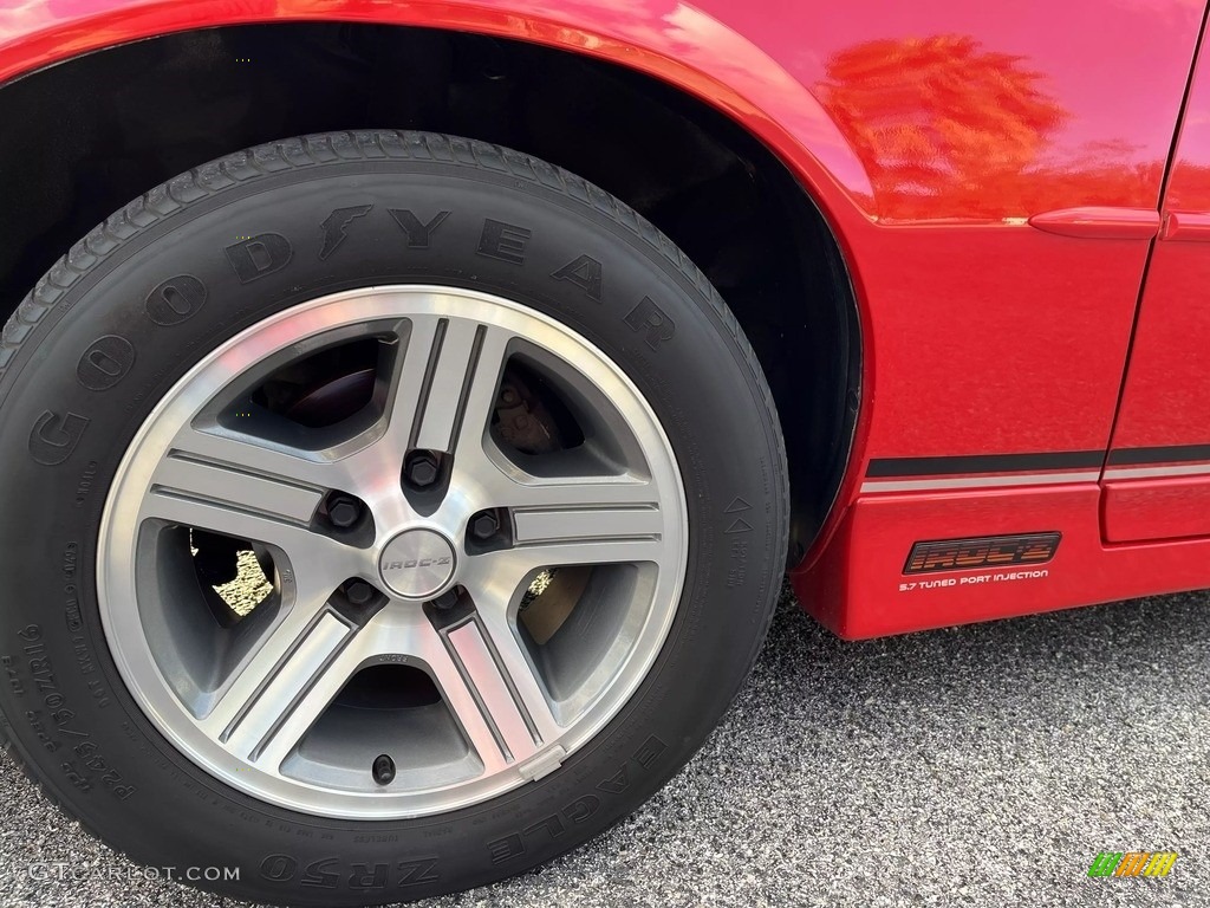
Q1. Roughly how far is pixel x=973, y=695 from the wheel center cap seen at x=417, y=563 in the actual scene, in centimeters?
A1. Looks like 67.6 cm.

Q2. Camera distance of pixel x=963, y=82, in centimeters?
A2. I'd estimate 108.0 cm.

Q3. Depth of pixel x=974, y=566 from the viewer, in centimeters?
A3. Maybe 126.0 cm.

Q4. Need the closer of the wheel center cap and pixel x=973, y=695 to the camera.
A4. The wheel center cap, it seems.

